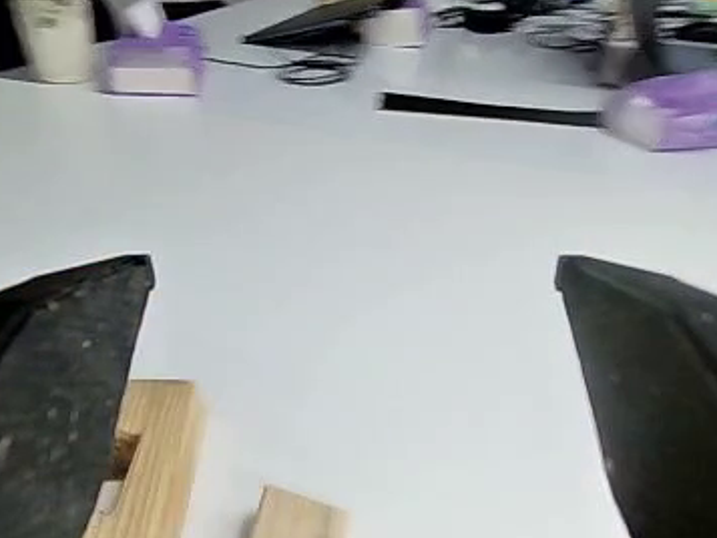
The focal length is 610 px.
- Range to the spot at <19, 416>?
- Roughly 6.7 cm from the viewpoint.
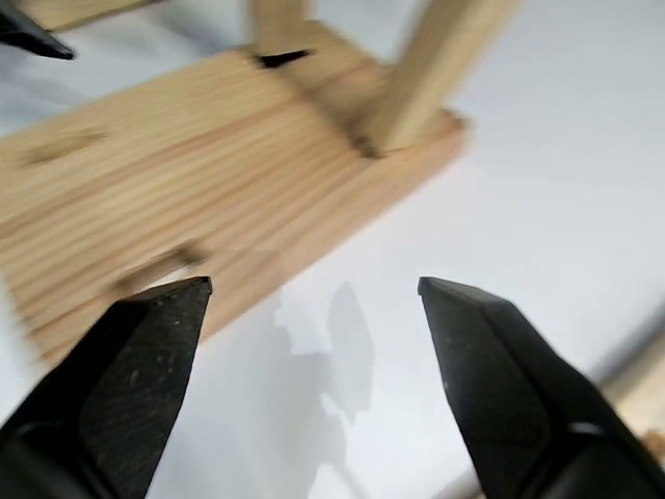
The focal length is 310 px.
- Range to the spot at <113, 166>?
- Roughly 14.0 cm from the viewpoint.
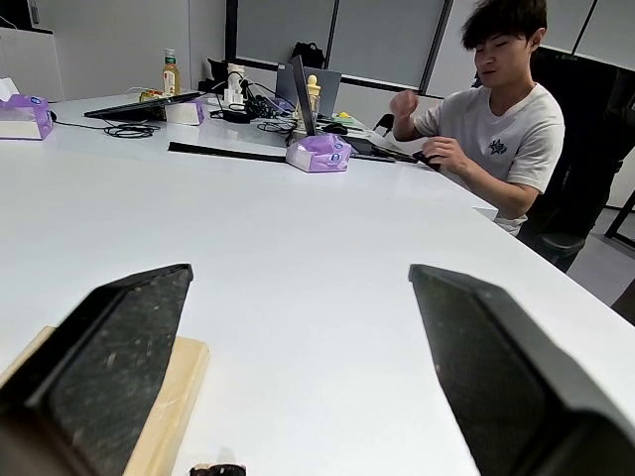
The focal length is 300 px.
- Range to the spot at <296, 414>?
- Roughly 17.4 cm from the viewpoint.
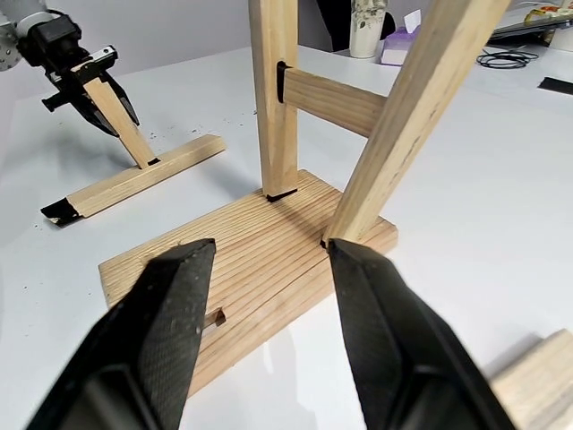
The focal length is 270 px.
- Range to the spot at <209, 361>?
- Roughly 16.8 cm from the viewpoint.
